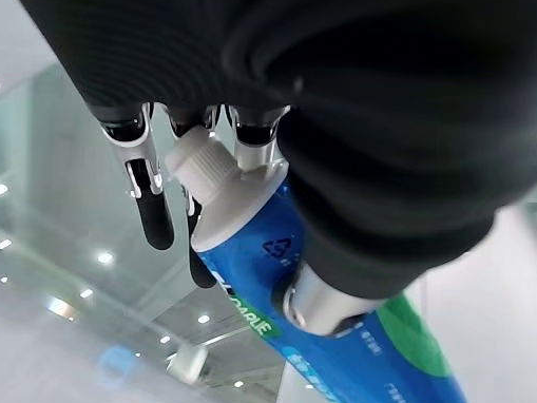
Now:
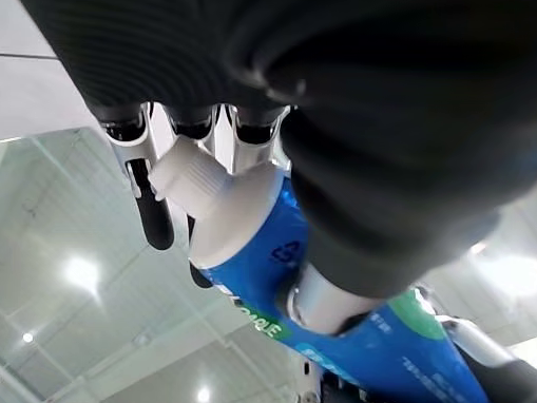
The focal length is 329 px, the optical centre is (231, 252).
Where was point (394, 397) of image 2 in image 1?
moved
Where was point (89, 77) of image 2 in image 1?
on the gripper
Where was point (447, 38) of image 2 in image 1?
on the gripper
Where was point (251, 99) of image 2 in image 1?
on the gripper
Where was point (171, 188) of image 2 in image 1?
moved
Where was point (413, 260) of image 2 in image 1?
on the gripper
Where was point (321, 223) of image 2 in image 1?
on the gripper
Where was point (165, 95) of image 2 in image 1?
on the gripper
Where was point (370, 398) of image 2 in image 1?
moved
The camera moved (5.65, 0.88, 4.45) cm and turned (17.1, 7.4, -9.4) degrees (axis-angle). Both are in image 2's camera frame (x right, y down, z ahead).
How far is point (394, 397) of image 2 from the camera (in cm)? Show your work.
Match in image 1: it moved, so can't triangulate
Depth: about 12.6 cm
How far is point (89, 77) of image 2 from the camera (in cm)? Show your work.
Match in image 1: it moves with the camera, so can't triangulate
Depth: about 7.5 cm
